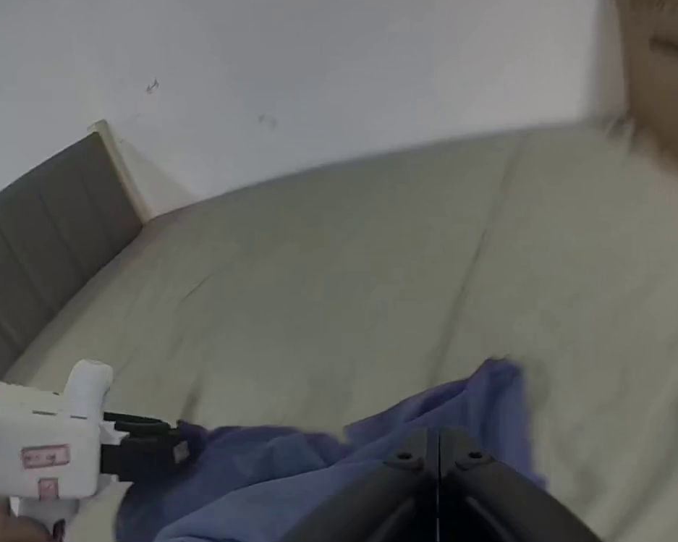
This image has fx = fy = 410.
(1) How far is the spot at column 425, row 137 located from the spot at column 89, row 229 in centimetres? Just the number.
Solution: 101.9
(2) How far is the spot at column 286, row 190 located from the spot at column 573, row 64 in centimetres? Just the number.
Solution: 77.1
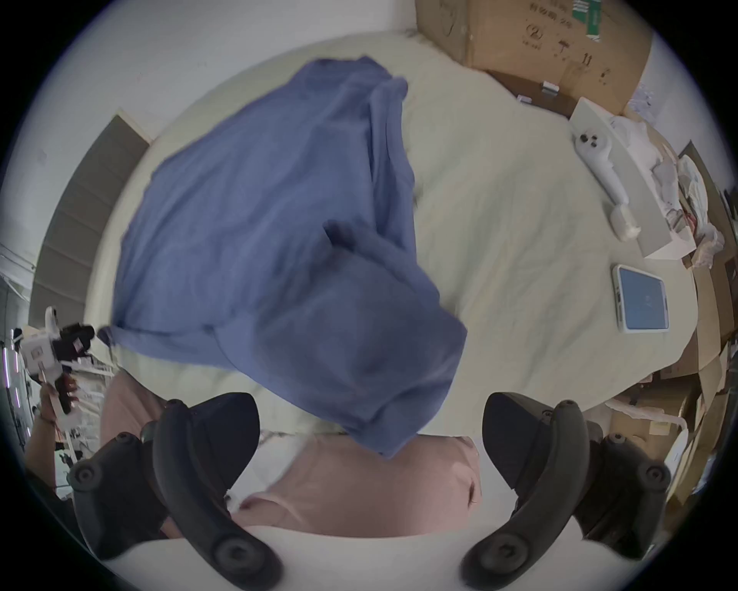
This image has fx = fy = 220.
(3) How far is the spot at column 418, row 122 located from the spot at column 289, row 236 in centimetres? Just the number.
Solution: 21.2
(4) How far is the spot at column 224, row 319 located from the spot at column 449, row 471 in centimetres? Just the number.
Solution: 25.6
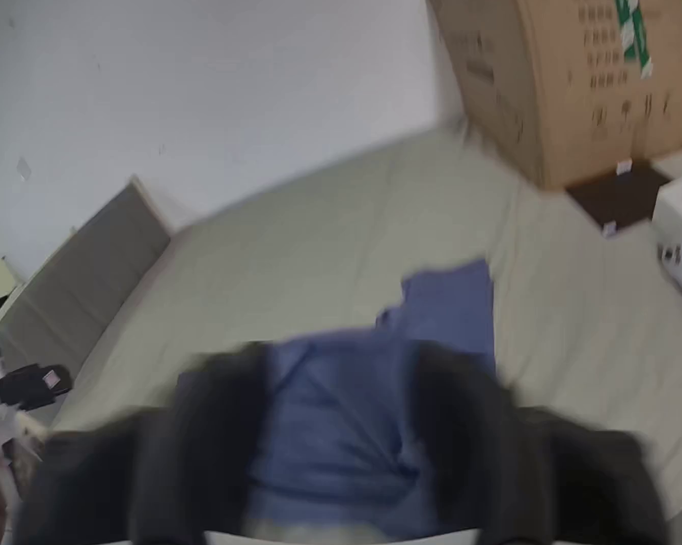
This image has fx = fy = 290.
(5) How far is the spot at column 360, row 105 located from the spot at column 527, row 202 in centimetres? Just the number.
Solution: 71.8
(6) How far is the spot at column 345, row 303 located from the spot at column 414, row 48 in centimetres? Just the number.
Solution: 88.6
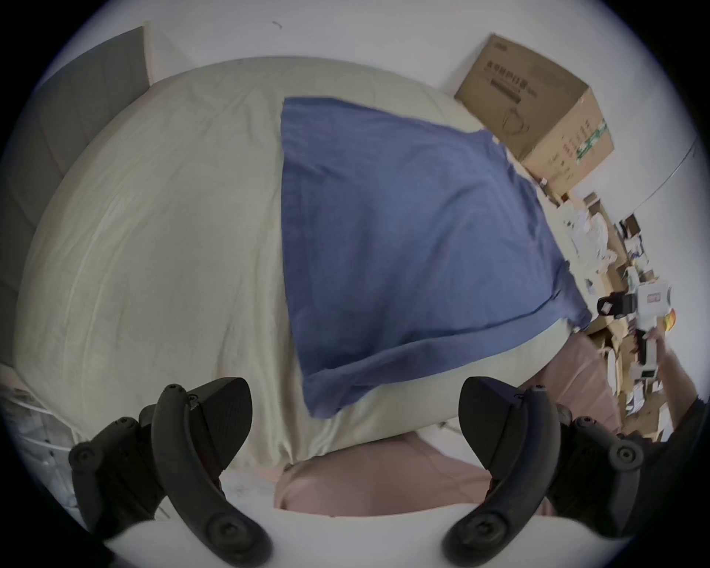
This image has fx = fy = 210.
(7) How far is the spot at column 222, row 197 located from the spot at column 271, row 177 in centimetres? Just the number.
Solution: 5.6
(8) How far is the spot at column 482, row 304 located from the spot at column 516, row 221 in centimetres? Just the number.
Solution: 24.6
